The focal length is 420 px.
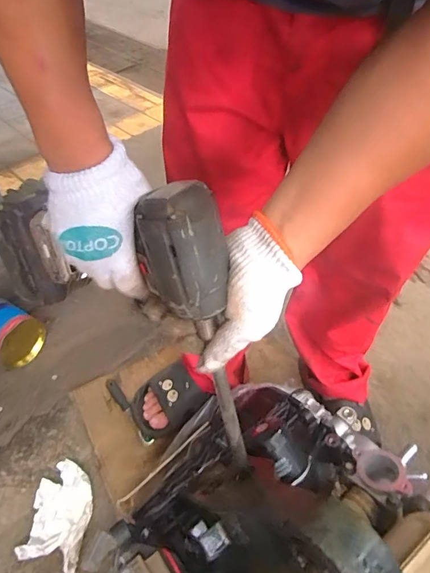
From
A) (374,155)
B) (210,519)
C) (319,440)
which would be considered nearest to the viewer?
(374,155)

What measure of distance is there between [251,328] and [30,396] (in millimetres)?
678

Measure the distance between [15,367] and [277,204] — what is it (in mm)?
750

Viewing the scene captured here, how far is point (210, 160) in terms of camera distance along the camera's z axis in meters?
0.553

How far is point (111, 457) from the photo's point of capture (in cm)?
82.9

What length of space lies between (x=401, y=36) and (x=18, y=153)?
1.627 metres

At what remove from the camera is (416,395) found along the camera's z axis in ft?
3.207

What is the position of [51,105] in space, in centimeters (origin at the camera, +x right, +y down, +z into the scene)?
(-13.6, -15.1, 32.5)

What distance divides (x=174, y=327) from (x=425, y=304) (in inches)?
38.26

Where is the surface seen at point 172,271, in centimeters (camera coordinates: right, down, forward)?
(-3.5, -1.4, 33.6)

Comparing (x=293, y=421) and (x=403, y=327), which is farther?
(x=403, y=327)

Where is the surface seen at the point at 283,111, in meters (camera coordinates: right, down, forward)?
(0.085, -0.219, 0.505)

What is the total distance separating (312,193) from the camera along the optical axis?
13.47 inches

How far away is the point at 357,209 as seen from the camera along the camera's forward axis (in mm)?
342

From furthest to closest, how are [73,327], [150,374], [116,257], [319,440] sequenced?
[73,327] → [150,374] → [319,440] → [116,257]

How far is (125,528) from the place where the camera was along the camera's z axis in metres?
0.532

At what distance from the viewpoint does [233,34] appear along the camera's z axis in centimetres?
45.0

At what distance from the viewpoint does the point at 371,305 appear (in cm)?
69.5

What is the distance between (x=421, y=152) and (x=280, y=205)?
11.2 cm

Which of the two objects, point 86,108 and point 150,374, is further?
point 150,374

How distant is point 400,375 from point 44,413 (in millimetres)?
782

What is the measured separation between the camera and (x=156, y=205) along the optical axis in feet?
1.055

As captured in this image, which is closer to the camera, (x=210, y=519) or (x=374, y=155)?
(x=374, y=155)
